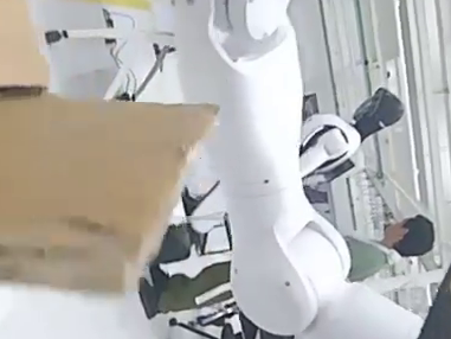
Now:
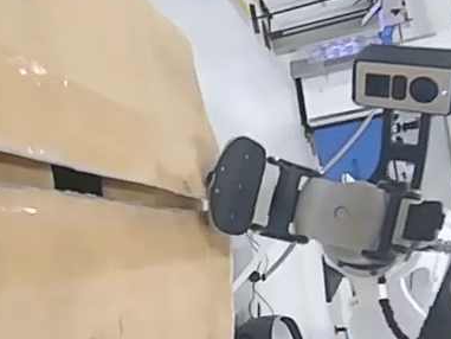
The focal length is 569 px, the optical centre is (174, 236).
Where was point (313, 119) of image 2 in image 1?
out of view
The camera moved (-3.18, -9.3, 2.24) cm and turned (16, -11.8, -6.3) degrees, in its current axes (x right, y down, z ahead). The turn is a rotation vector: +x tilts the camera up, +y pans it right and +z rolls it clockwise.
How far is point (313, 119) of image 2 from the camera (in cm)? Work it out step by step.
Same point in image 1: out of view, so can't triangulate
Depth ≈ 633.9 cm
